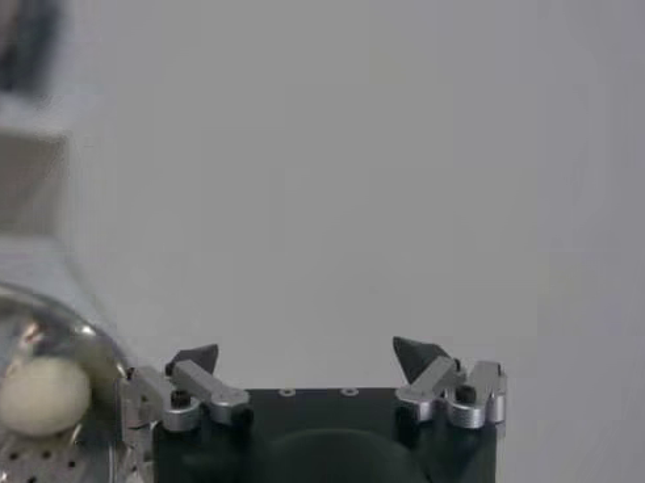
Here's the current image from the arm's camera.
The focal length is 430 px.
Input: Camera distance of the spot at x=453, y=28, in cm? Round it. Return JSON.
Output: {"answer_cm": 37}
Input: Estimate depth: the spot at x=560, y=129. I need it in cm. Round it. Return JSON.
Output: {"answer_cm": 32}
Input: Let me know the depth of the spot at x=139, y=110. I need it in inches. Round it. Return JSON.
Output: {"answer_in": 27}
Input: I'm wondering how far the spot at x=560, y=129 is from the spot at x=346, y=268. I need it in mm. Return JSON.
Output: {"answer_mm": 208}
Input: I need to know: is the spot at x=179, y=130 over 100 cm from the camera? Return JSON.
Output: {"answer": false}
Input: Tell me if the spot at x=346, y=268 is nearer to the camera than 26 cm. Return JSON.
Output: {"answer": false}
